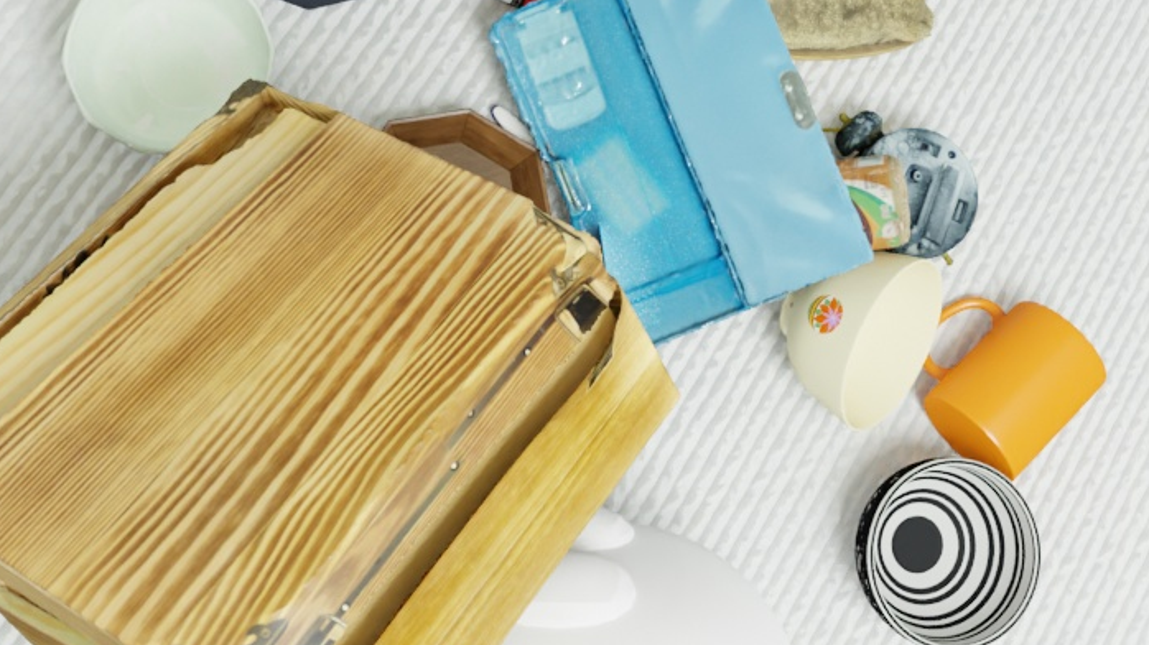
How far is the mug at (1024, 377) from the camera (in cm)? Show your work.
Endpoints: (1061, 315), (944, 440)
True size ≈ 11.5 cm
Size in pixels = sqrt((1061 - 944)^2 + (440 - 315)^2) = 171 px
Focal length ≈ 1510 px
Depth = focal length * true size / size in pixels = 1510 * 11.5 / 171 = 101.5 cm
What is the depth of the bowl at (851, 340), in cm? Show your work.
Endpoints: (875, 255), (874, 426)
True size ≈ 11.1 cm
Size in pixels = sqrt((875 - 874)^2 + (426 - 255)^2) = 171 px
Depth = focal length * true size / size in pixels = 1510 * 11.1 / 171 = 98.0 cm
